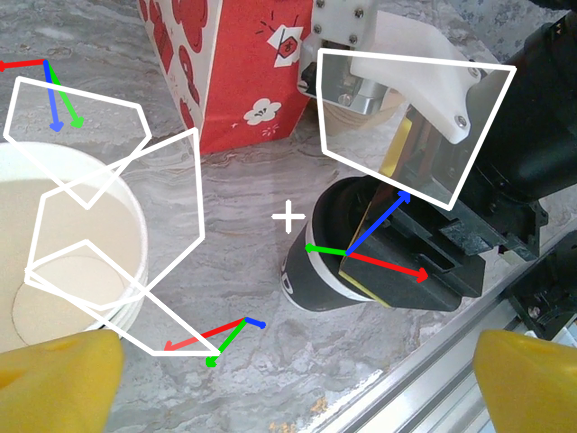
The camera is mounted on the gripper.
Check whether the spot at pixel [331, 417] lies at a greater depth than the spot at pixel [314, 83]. yes
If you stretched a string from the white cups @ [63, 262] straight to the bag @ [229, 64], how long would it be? 17.8 centimeters
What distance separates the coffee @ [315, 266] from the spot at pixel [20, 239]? 16.8 centimeters
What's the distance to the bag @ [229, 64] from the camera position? 26.0 centimeters
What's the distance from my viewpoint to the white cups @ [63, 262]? 22.3 centimeters
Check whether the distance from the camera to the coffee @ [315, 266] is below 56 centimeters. yes
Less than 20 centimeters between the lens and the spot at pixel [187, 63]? no
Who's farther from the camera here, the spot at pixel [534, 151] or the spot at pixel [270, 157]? the spot at pixel [270, 157]
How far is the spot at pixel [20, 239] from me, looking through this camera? 18.6 centimeters
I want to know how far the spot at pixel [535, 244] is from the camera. 14.2 centimeters
